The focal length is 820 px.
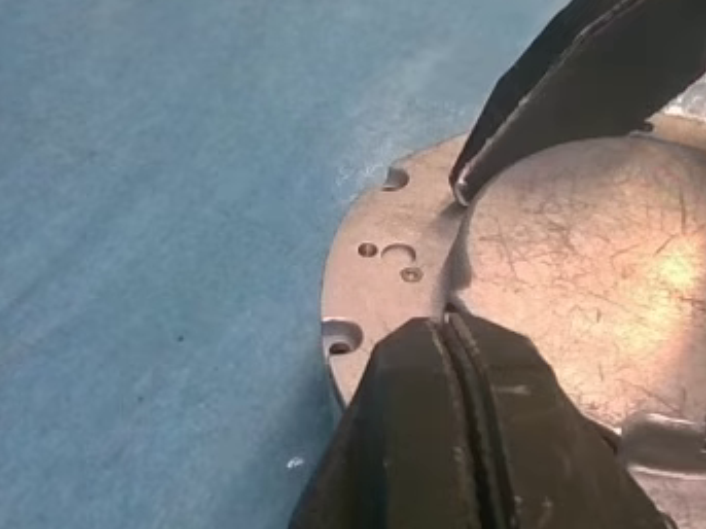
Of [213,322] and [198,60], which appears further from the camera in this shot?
[198,60]

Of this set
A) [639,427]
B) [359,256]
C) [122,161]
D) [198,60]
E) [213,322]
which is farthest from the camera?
[198,60]

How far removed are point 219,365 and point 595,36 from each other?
3.43 inches

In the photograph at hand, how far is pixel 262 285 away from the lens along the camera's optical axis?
162 millimetres

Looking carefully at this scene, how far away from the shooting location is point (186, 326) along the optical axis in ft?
0.509

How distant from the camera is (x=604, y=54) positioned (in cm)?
13.5

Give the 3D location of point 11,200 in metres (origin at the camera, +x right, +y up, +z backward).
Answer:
(-0.075, 0.014, -0.176)

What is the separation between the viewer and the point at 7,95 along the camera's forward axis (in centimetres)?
19.9

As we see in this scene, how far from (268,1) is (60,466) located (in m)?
0.144

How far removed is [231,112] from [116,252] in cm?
4.9

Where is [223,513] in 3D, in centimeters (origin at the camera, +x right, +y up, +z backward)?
(-2.1, -4.1, -13.1)

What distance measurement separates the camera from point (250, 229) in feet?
0.564

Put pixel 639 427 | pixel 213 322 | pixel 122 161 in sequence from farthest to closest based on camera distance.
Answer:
1. pixel 122 161
2. pixel 213 322
3. pixel 639 427

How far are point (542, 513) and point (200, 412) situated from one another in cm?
9.0

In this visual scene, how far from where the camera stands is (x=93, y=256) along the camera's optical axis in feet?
0.546

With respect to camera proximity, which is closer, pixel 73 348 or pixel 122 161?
pixel 73 348

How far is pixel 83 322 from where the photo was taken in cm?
15.6

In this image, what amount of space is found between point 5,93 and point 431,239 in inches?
4.94

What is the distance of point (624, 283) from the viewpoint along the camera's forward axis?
115 mm

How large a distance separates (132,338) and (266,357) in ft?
0.085

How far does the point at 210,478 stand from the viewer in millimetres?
135

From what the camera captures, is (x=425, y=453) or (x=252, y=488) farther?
(x=252, y=488)

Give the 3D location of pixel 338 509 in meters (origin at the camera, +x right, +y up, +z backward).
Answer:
(-0.001, -0.021, -0.069)
